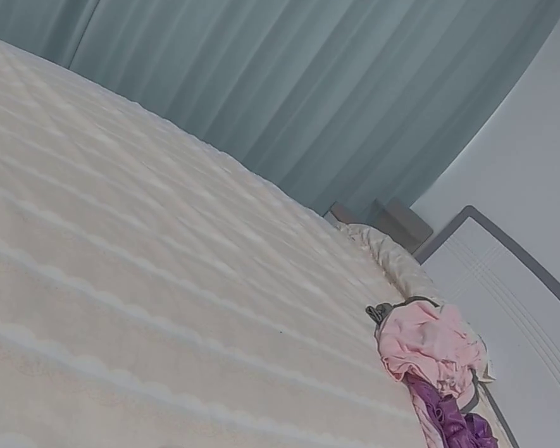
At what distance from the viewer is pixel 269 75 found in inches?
51.69

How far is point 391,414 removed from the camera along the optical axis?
463 millimetres

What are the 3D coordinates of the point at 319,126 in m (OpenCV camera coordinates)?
(0.179, -0.422, 1.473)

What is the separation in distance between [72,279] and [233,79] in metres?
1.204

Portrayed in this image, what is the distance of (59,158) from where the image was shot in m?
0.397

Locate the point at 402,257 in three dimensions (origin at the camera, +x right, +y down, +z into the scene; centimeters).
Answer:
(46.1, 11.4, 125.9)

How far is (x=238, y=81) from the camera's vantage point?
129.1cm

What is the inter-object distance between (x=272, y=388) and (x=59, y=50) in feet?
4.455

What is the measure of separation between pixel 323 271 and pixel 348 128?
0.946 m

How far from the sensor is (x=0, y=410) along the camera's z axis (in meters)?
0.123

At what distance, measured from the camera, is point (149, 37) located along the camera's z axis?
43.94 inches

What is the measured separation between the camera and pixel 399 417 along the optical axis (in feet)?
1.563

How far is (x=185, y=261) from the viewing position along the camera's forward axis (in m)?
0.404

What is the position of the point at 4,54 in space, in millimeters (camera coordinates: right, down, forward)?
(-668, -496, 633)

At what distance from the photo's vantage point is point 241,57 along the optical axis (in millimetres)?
1250

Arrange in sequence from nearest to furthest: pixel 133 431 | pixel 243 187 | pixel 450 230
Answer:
pixel 133 431 < pixel 243 187 < pixel 450 230

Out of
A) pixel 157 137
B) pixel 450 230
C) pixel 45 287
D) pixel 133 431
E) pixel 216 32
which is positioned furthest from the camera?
pixel 450 230

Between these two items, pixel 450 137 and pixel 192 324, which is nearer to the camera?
pixel 192 324

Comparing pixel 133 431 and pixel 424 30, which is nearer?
pixel 133 431

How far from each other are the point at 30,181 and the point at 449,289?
1.513 meters

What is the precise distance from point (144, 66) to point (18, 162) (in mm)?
1002

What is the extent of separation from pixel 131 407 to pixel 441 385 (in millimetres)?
691

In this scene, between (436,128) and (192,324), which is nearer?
(192,324)
